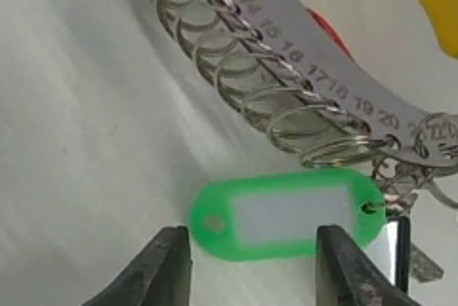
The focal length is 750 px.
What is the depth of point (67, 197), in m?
0.170
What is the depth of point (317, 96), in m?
0.165
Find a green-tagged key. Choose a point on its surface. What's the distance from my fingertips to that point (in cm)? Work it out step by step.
Where the fingertips would meet: at (249, 242), depth ~ 14.9 cm
Green-tagged key: at (264, 215), depth ~ 17.4 cm
Forward = object depth - fingertip depth = 17.4 - 14.9 = 2.5 cm
Right of the fingertips ~ 0.3 cm
Down from the fingertips ~ -0.3 cm
Distance = sqrt(forward**2 + right**2 + down**2) = sqrt(2.5**2 + 0.3**2 + (-0.3)**2) = 2.5 cm
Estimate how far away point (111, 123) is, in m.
0.181
